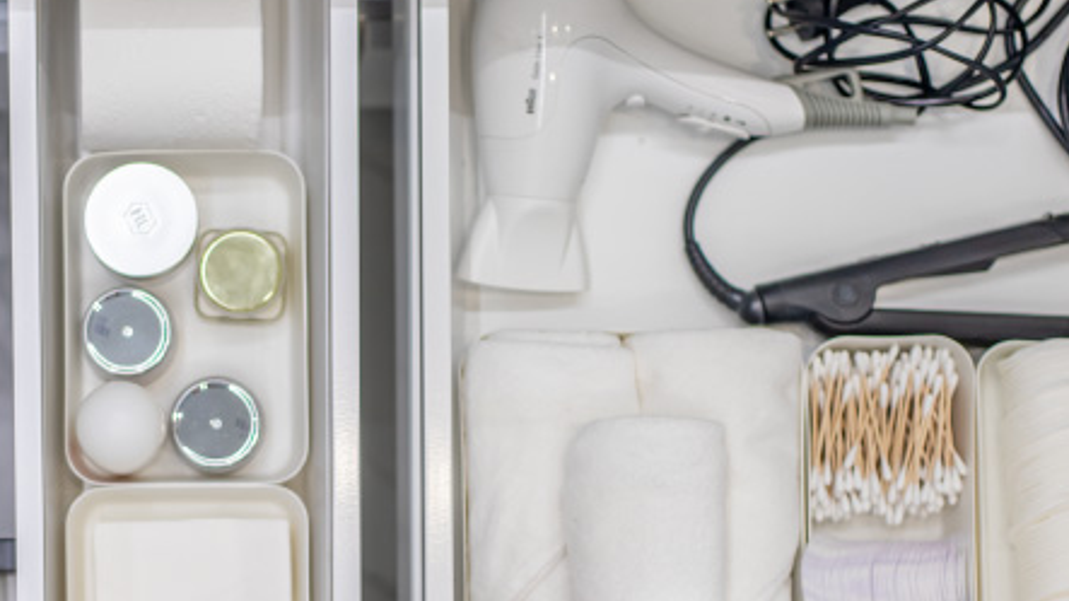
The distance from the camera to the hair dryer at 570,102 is 0.776m.
